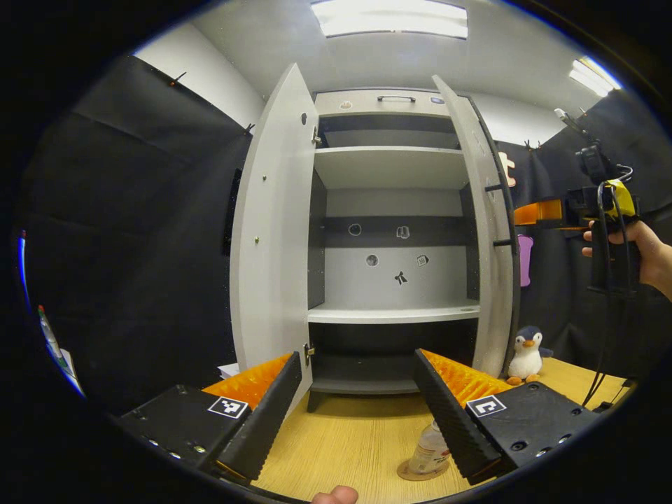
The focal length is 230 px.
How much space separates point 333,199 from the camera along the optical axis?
2.457ft

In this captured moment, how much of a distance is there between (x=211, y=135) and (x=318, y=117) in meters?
0.591

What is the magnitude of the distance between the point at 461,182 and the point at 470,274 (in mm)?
348

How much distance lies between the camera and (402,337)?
25.90 inches

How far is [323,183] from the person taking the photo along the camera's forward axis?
702 mm

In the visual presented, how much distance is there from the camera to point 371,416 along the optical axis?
0.428 m

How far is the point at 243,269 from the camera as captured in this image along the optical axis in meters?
0.222

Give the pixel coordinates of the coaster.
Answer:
(406, 472)

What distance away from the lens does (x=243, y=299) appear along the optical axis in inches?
8.57

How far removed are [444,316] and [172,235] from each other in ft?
2.893

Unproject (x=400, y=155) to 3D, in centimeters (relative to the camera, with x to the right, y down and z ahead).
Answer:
(15.8, -28.0, 50.1)

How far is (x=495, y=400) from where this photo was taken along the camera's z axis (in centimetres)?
5.5

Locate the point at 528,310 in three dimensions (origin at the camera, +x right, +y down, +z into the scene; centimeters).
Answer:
(82.9, 28.9, 67.1)

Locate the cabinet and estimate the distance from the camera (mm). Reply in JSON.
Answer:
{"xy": [390, 245], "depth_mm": 704}

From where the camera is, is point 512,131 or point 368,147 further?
point 512,131

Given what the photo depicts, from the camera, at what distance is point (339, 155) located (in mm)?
522

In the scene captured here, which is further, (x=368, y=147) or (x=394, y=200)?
(x=394, y=200)

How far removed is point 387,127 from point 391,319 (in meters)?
0.600

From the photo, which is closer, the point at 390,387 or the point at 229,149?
the point at 390,387
